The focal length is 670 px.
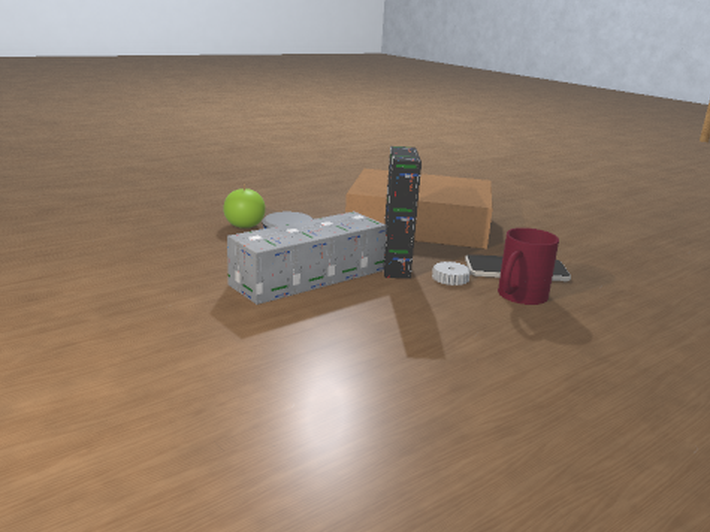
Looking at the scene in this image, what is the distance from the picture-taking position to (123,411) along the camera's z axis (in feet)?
2.09

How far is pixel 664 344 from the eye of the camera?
2.718ft

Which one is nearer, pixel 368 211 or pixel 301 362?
pixel 301 362

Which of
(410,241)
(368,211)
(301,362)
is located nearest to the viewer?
(301,362)

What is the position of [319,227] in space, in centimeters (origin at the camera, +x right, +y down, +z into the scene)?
(-5.0, -5.3, 94.4)

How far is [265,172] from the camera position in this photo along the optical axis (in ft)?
4.89

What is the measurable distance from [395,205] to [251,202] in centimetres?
28.6

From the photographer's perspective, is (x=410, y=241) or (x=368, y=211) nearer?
(x=410, y=241)

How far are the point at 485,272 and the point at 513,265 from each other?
12.3cm

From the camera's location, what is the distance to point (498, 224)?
1.24 meters

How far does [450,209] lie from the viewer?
1.10 meters

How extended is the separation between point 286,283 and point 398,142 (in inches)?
42.25

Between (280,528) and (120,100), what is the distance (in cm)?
203.1

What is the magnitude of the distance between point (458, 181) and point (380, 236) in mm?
324

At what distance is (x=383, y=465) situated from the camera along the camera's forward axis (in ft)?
1.92

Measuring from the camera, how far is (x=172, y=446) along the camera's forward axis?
0.59 metres

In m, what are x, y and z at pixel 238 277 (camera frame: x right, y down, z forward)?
(-0.154, 0.015, 0.892)

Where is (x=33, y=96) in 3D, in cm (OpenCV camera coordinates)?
(-106.1, -56.0, 223.9)

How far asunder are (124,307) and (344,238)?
0.984ft

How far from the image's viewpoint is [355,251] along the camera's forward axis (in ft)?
3.11

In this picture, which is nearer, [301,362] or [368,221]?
[301,362]

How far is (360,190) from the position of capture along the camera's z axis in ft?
3.75

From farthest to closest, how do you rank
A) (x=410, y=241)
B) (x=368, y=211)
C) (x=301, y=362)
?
(x=368, y=211) → (x=410, y=241) → (x=301, y=362)
